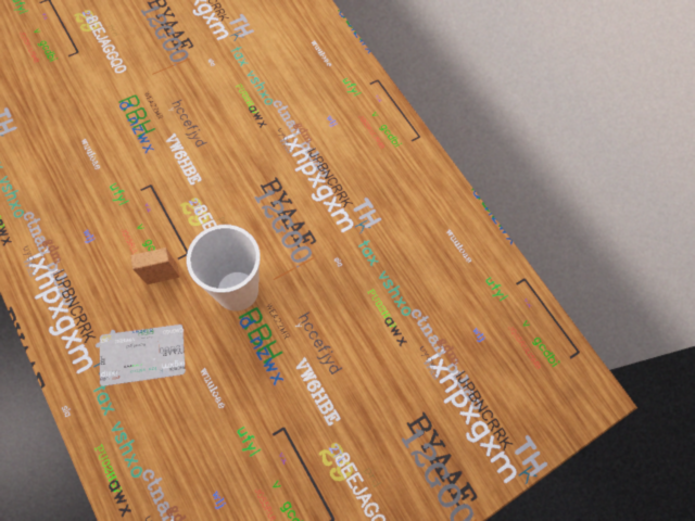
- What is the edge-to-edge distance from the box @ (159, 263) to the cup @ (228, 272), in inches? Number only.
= 1.5
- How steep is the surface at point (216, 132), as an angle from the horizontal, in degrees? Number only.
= 0
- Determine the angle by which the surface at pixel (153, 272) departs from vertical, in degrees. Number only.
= 0
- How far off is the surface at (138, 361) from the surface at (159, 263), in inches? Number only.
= 4.3
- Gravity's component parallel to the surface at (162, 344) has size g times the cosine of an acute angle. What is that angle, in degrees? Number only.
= 90
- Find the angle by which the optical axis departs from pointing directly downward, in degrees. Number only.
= 21
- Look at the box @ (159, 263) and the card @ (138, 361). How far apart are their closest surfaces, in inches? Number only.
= 2.0
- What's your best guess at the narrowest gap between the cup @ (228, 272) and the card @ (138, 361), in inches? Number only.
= 1.8
